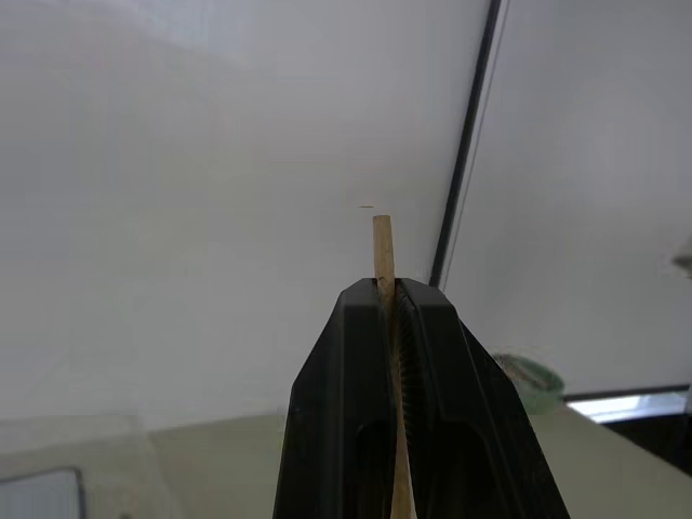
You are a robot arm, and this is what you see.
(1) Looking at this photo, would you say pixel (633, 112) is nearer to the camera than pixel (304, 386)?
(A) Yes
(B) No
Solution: B
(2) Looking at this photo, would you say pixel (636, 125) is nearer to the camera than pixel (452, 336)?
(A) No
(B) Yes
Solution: A
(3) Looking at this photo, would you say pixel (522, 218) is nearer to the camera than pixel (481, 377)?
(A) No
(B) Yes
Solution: A
